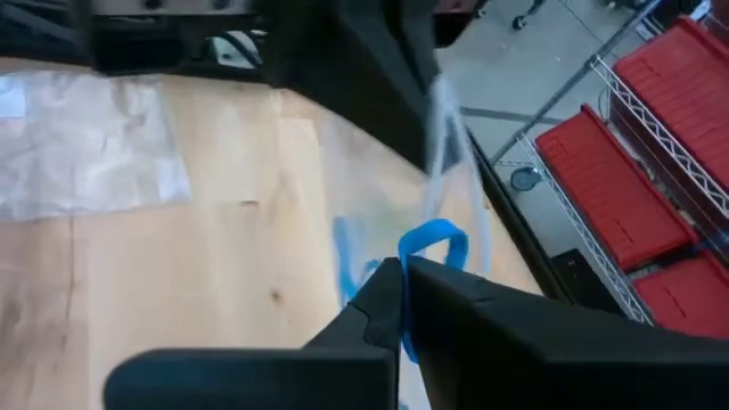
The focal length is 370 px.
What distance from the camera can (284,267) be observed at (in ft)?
1.08

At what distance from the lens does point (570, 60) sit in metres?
3.39

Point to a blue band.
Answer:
(433, 246)

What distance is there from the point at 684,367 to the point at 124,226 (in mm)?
341

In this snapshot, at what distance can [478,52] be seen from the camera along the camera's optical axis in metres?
2.64

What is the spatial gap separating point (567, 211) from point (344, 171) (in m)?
1.09

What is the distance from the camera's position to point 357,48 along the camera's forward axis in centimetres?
12.2

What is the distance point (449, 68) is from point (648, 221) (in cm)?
155.3

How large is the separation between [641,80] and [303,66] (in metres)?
1.28

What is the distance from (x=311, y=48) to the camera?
136mm

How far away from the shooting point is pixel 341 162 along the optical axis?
0.43 meters

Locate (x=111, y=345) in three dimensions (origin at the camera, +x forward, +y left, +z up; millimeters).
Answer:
(246, 172, -93)

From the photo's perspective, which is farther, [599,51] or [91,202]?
[599,51]

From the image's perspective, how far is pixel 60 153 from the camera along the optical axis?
0.995ft

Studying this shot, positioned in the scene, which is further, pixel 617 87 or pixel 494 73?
pixel 494 73

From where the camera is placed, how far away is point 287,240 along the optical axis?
1.136 ft

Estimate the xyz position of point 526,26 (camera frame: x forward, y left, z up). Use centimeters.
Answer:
(343.8, -150.4, 169.2)

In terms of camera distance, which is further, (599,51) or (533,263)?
(599,51)
